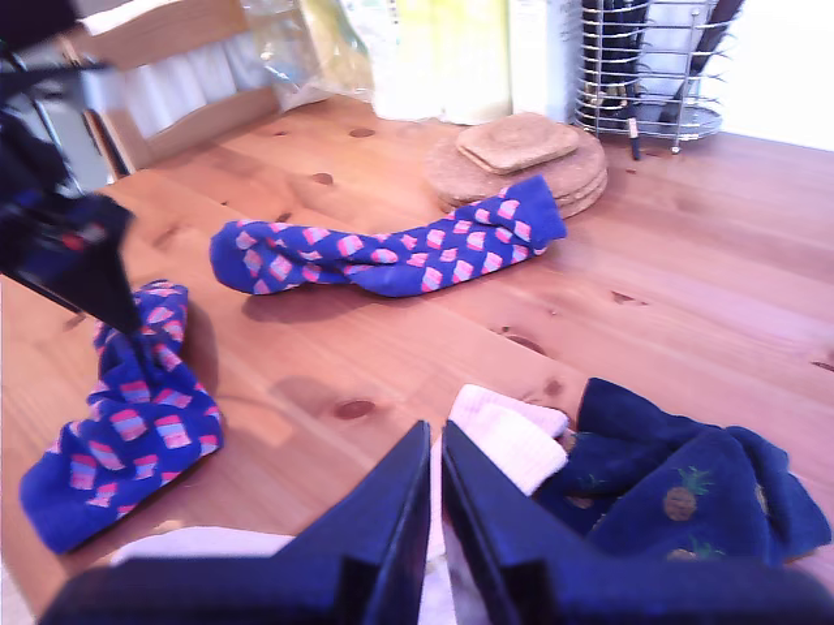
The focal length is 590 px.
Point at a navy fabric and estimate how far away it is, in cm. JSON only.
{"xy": [258, 257], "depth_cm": 48.4}
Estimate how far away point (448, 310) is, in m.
0.47
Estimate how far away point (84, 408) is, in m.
0.43
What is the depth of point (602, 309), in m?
0.45
